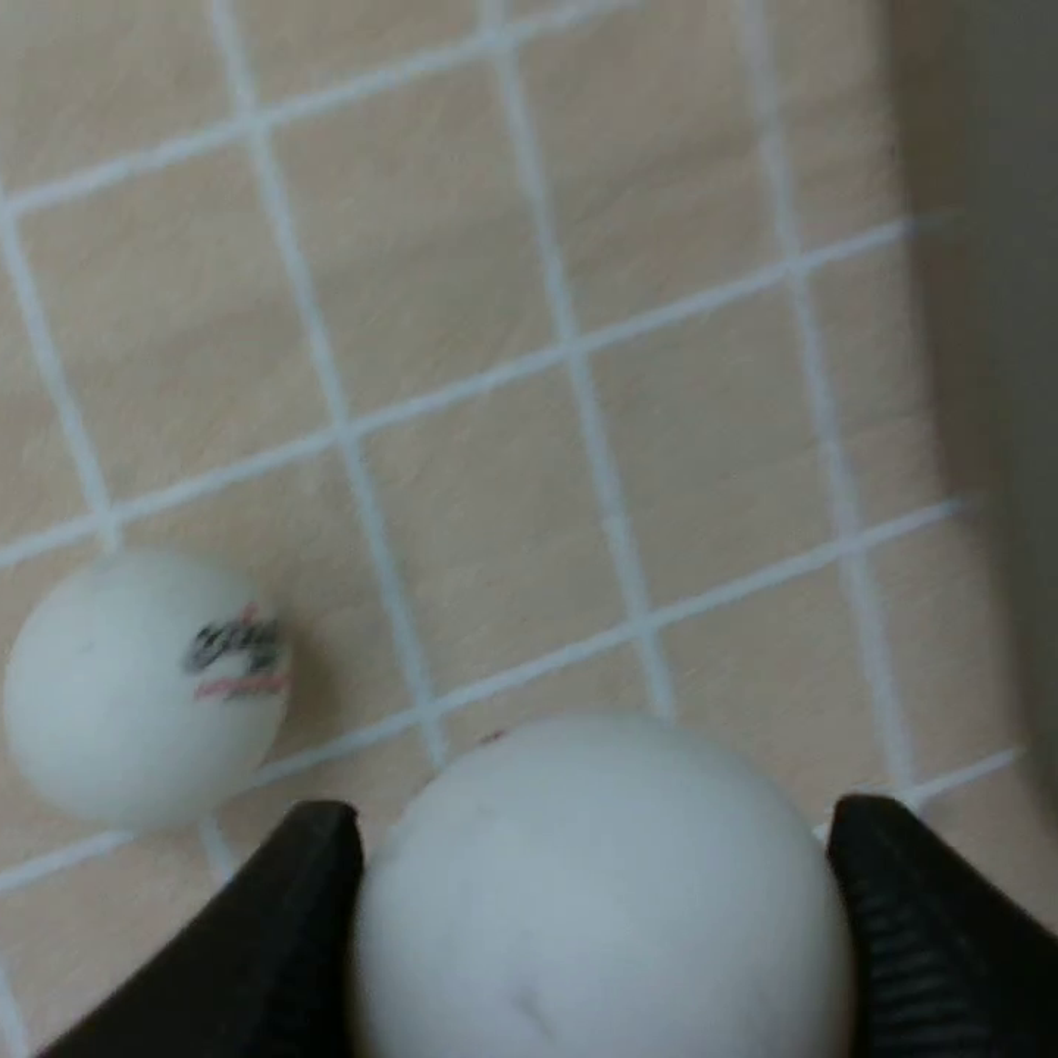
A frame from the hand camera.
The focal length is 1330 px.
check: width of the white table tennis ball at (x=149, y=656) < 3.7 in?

Yes

